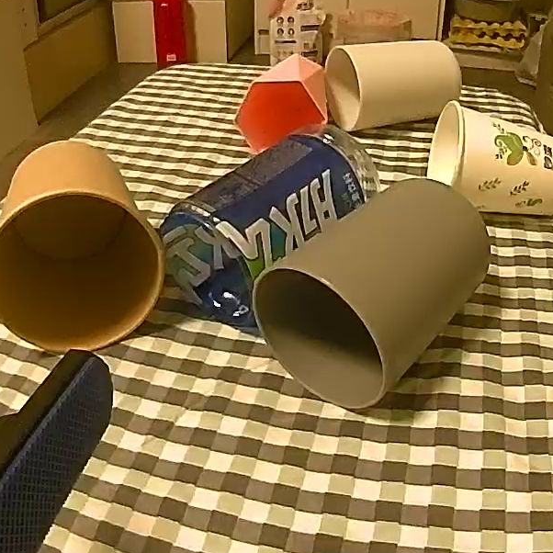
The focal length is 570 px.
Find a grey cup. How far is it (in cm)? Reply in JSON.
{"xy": [357, 304], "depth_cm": 20.4}
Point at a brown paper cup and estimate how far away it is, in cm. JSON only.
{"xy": [72, 263], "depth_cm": 30.5}
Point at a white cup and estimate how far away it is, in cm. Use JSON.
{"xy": [500, 167], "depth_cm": 33.7}
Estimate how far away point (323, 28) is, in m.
2.020
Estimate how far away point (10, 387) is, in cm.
22.8
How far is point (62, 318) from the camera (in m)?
0.265
